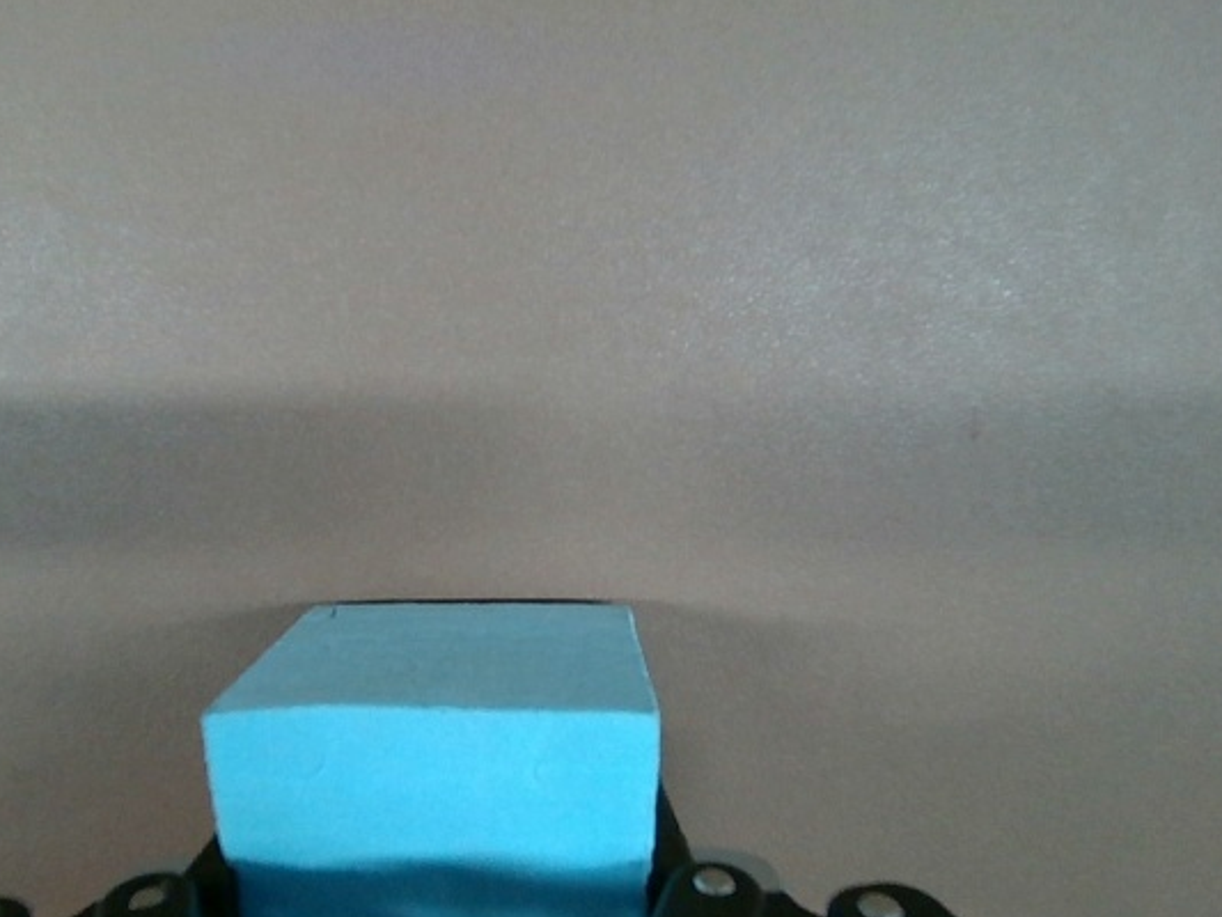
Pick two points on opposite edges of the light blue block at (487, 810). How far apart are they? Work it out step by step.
Actual size ≈ 5.7 cm
Opposite edges: (216, 810), (654, 810)
Size in pixels = 654 - 216 = 438 px
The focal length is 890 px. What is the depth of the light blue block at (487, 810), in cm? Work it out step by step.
Distance from the camera = focal length · actual size / size in pixels = 890 · 5.7 / 438 = 11.6 cm
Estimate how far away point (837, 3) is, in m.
0.164
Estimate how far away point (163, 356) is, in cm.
17.2
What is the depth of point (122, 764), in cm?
18.2
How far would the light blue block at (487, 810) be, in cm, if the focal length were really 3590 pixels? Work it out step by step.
Distance from the camera = focal length · actual size / size in pixels = 3590 · 5.7 / 438 = 46.7 cm
